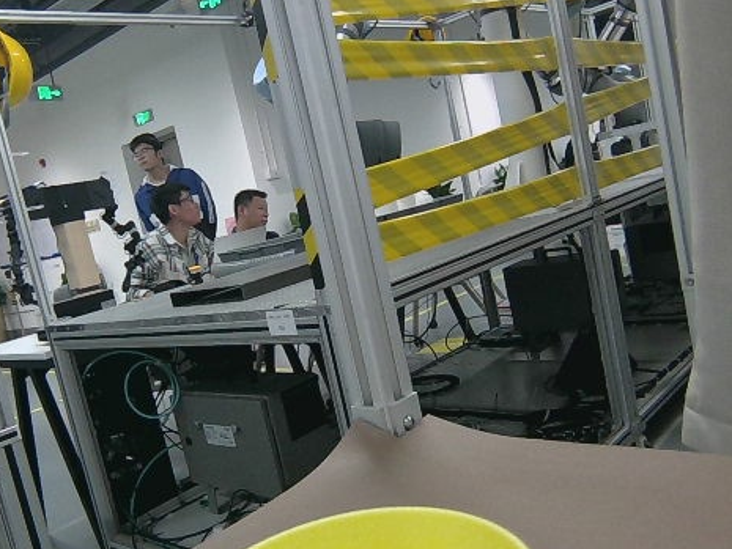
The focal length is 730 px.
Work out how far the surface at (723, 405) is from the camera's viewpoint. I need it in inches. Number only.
35.8
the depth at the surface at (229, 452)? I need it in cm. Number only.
213.5
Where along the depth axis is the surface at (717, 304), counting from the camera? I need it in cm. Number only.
88.9
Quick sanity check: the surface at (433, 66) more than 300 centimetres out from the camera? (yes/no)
no
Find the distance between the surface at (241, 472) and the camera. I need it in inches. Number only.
83.6
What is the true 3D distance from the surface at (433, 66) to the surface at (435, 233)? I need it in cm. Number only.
39.6
